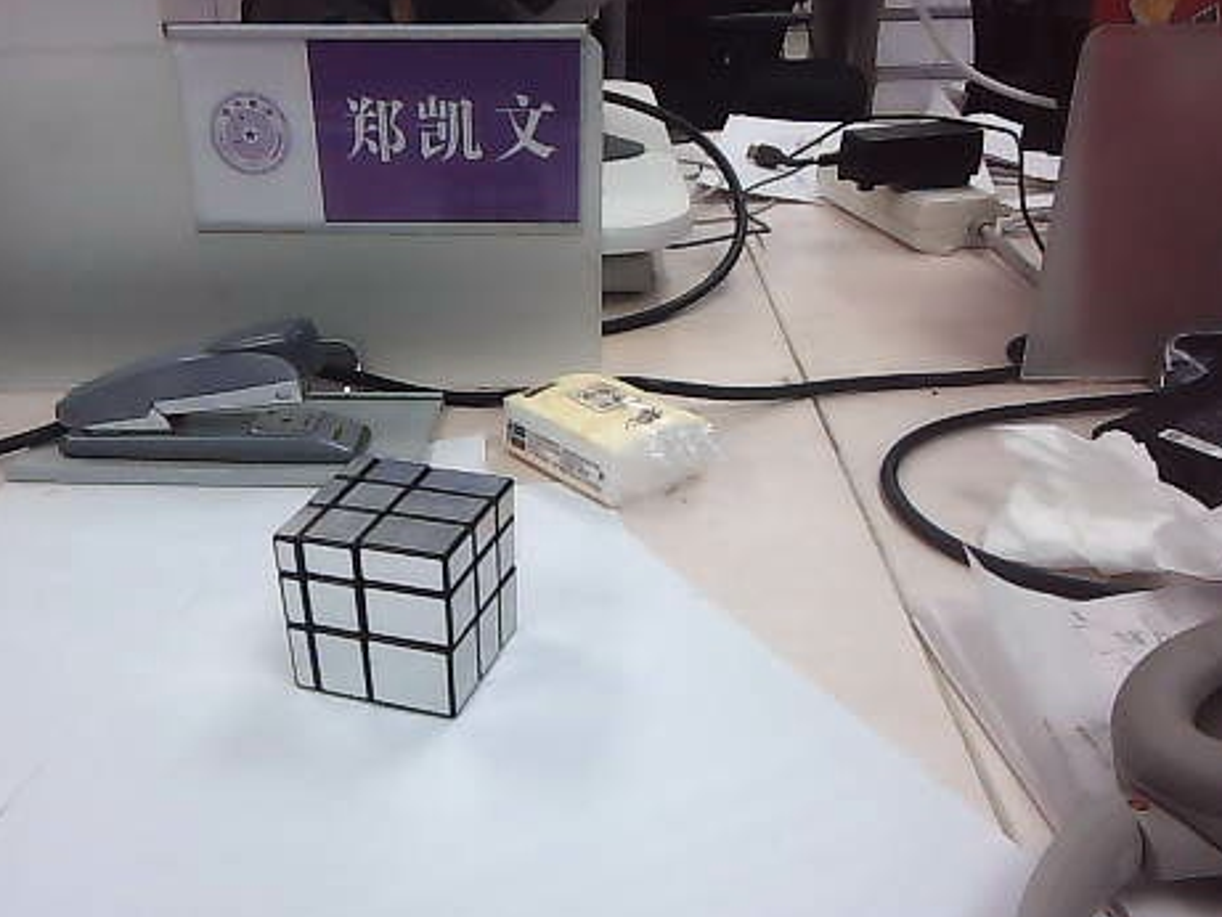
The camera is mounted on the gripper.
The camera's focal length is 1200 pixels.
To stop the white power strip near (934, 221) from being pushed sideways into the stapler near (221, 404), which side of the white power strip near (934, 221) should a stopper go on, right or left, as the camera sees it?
Left
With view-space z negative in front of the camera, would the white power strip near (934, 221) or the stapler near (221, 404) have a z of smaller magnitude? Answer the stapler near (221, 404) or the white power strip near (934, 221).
The stapler
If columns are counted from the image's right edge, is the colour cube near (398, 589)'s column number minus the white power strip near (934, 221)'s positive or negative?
Positive
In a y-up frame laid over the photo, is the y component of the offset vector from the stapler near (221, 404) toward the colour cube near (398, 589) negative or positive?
Negative
